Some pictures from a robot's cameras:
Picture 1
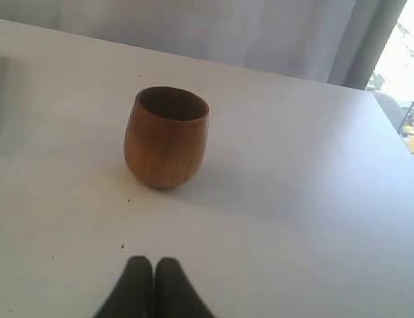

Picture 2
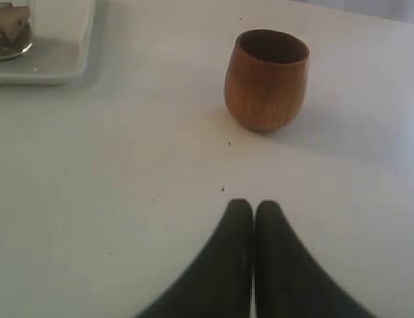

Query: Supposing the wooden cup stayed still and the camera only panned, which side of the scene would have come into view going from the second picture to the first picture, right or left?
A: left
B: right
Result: B
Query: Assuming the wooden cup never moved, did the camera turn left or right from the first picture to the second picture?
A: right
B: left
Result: B
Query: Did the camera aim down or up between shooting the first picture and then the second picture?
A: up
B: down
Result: B
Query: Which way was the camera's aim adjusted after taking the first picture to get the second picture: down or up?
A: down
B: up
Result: A
